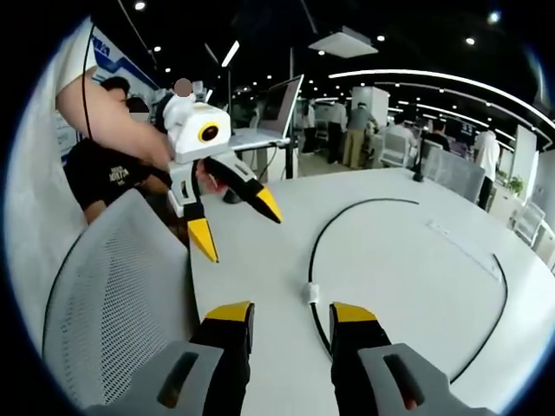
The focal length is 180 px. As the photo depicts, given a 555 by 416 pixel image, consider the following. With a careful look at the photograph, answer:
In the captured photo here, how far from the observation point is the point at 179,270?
0.276 metres

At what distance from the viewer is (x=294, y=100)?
52.1 cm

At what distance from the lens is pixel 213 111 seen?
0.576 ft

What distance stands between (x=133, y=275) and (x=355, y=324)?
0.248 metres

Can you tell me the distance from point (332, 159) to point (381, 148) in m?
1.319

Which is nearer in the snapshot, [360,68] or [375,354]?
[375,354]

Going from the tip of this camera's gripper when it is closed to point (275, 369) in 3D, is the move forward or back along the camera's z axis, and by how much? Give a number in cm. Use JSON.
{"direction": "forward", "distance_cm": 2.6}

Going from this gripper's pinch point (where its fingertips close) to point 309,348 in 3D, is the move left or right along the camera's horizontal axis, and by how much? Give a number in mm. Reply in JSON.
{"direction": "right", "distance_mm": 26}

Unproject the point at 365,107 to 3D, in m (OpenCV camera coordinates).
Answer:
(1.582, -2.098, 2.862)

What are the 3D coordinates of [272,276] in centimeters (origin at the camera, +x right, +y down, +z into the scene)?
(-1.8, 9.9, 28.4)

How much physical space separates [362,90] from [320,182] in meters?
5.796

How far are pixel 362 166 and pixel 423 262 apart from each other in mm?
3539

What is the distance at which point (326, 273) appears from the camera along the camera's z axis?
0.943 ft

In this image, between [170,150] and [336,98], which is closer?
[170,150]

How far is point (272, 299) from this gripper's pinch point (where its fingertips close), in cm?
13.4

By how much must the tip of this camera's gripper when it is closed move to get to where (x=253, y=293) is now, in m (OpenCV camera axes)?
(-0.049, 0.055, 0.126)

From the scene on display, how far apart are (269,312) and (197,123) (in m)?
0.252

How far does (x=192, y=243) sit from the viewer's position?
1.129 ft

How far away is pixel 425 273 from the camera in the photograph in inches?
10.35

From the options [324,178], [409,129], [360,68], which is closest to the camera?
[324,178]

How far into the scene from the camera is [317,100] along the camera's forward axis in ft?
15.822

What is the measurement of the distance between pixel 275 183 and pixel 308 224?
26.7 centimetres

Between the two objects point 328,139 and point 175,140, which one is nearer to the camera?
point 175,140

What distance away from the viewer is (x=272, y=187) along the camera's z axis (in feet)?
1.979

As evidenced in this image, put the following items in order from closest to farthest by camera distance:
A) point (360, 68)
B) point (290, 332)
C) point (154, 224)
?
point (290, 332), point (154, 224), point (360, 68)

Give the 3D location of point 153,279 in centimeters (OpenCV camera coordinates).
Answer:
(-18.6, 9.2, 20.0)

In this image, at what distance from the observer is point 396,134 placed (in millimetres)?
2220
